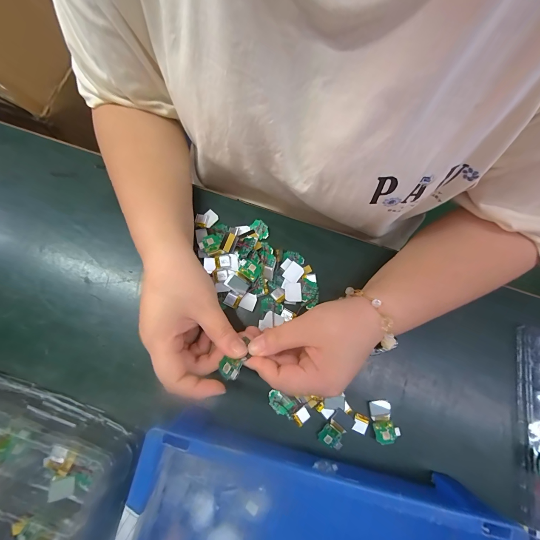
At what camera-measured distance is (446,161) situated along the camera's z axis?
20.0cm

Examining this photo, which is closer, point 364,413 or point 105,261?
point 364,413

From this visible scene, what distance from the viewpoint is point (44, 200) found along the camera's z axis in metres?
0.341

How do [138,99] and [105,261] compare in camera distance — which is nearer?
[138,99]

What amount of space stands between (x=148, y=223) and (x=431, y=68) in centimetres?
24.0

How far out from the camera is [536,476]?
10.60 inches

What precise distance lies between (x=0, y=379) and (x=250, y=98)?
1.177 ft

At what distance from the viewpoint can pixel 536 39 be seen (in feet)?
0.459

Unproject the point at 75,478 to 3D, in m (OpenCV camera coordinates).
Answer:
(-0.166, 0.178, 0.234)

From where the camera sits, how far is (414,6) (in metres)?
0.154

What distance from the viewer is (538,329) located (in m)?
0.303

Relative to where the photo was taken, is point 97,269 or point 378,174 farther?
point 97,269

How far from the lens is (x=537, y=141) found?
0.190 meters

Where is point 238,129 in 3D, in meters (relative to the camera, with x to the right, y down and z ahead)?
(-0.026, -0.114, 0.221)

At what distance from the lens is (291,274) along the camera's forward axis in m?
0.312

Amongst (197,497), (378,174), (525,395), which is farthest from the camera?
(525,395)

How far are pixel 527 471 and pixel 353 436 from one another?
0.572ft

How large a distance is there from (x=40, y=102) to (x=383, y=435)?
66.4 cm

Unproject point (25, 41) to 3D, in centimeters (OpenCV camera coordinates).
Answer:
(-35.1, -32.8, 39.3)

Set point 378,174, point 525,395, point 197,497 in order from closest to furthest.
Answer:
point 378,174 → point 197,497 → point 525,395

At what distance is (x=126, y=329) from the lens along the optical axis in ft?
1.003

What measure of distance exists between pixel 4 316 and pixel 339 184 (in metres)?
0.390

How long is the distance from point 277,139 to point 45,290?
0.312m
